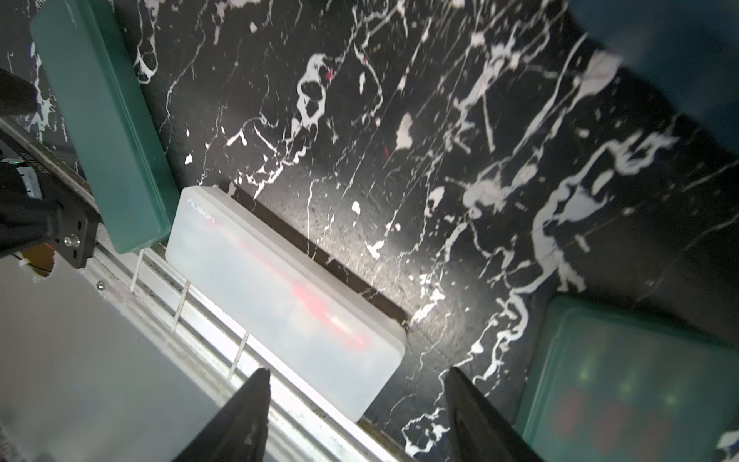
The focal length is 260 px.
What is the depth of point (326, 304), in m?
0.172
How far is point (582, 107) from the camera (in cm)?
13.2
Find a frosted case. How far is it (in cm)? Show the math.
Location: (335, 339)
Opposite edges: (174, 221), (386, 381)
Size in the image = √((386 - 174)² + (381 - 221)²) = 266 px
Real size ≈ 19.0 cm
Depth = focal length × real size / size in the image = 260 × 19.0 / 266 = 18.6 cm
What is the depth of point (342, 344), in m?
0.172
